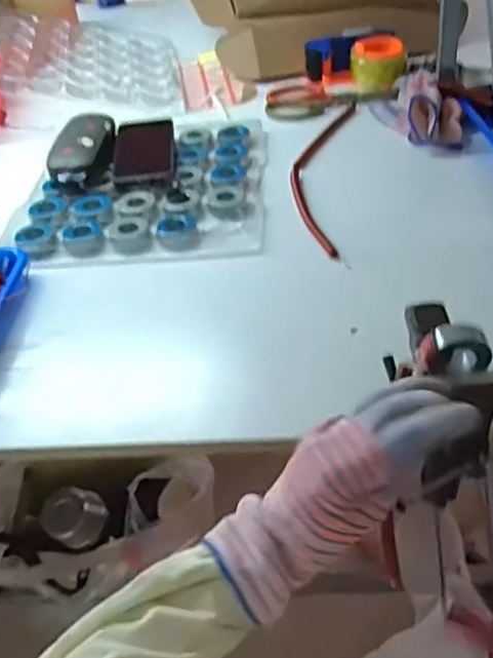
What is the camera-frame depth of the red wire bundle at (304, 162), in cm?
88.2
